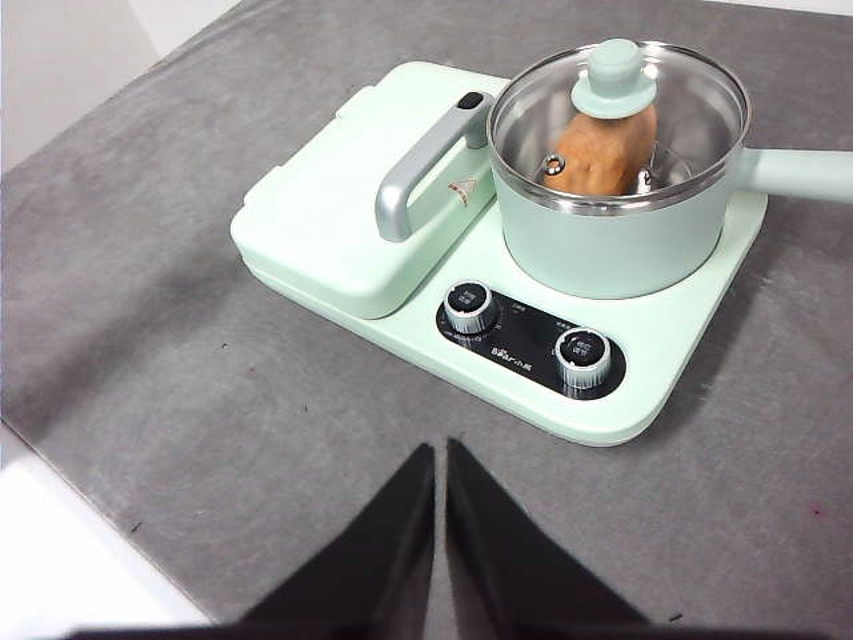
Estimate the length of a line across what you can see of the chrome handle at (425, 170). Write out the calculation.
Actual size ≈ 13.3 cm
Opposite edges: (377, 229), (489, 95)
Size in pixels = √((489 − 377)² + (229 − 95)²) = 175 px
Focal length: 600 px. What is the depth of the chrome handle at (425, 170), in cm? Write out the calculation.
Distance from the camera = focal length × actual size / size in pixels = 600 × 13.3 / 175 = 45.6 cm
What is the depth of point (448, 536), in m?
0.12
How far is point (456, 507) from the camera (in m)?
0.10
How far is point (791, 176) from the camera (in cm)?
35.9
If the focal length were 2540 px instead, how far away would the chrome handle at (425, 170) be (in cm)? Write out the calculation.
Distance from the camera = focal length × actual size / size in pixels = 2540 × 13.3 / 175 = 193.0 cm
